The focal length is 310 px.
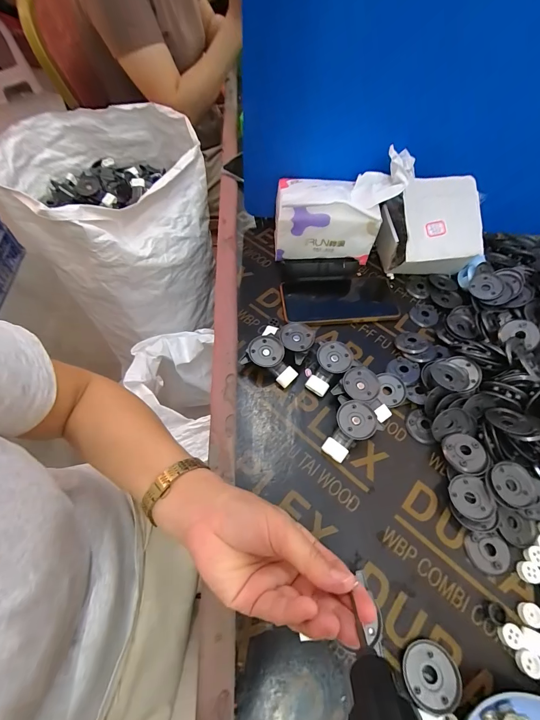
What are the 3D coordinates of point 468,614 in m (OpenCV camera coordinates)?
(0.179, 0.228, 0.280)

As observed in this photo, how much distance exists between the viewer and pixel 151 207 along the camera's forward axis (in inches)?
22.29

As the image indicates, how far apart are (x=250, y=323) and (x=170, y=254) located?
0.288 m

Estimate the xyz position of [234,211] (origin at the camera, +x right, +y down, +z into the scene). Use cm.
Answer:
(-6.4, -26.5, 55.8)

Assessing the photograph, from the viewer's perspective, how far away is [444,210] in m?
0.430

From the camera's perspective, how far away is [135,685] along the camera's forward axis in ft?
1.221

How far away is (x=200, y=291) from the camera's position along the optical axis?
0.712 metres

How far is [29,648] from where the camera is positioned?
0.219 metres

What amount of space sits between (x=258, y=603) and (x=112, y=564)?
26.2 centimetres

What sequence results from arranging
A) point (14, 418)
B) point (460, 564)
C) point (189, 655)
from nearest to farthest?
point (14, 418) → point (460, 564) → point (189, 655)

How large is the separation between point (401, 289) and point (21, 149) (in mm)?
722

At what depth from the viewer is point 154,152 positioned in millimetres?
715

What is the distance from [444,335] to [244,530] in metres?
0.363

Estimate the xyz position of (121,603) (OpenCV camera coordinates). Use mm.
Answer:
(-174, 285, 365)

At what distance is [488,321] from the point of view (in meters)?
0.416

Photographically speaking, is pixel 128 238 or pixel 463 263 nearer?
pixel 463 263

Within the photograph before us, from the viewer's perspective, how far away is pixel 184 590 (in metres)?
0.420

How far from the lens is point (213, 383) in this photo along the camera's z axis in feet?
1.224

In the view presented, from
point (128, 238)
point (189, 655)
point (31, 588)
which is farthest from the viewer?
point (128, 238)

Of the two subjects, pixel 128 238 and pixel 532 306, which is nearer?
pixel 532 306

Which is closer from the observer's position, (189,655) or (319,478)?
(319,478)

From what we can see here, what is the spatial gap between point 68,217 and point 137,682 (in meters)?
0.621

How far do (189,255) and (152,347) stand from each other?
205 mm
